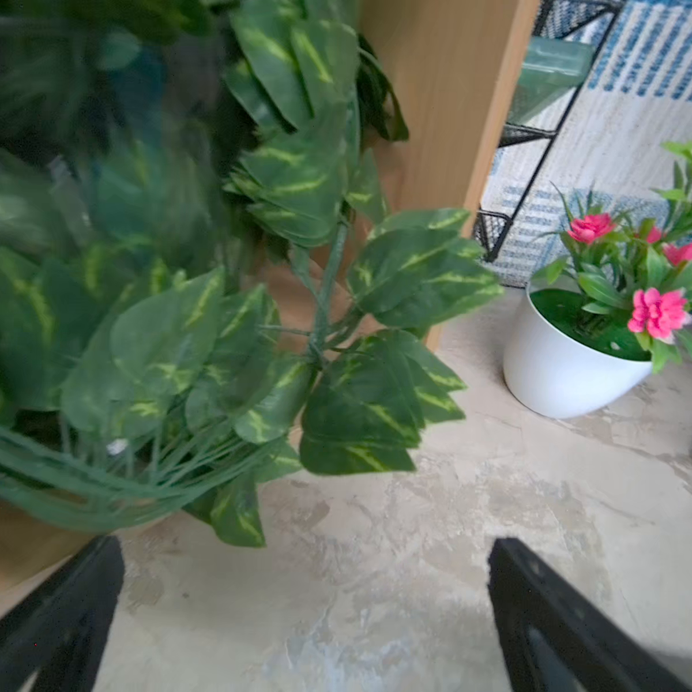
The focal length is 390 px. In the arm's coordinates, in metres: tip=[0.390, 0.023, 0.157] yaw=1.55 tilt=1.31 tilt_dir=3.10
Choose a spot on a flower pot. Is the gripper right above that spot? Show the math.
Flower pot: at (564, 378)
Going straight down, the gripper lands at: (285, 681)
Gap right in the image: about 0.201 m
Gap up in the image: about 0.160 m
Image right, in the arm's axes = (cos(yaw), sin(yaw)) = (cos(1.55), sin(1.55)) = (0.021, 1.000)
Image up, in the arm's axes = (-sin(yaw), cos(yaw)) = (-1.000, 0.021)
Move = gap right * image right + gap up * image up = 0.201 * (0.021, 1.000) + 0.160 * (-1.000, 0.021) = (-0.156, 0.204) m
Goal = tip + move = (0.390, 0.023) + (-0.156, 0.204) = (0.234, 0.227) m
Length of the move = sqrt((-0.156)^2 + 0.204^2) = 0.257 m
Lined up (within 0.02 m)? 0.257 >= 0.02, so no
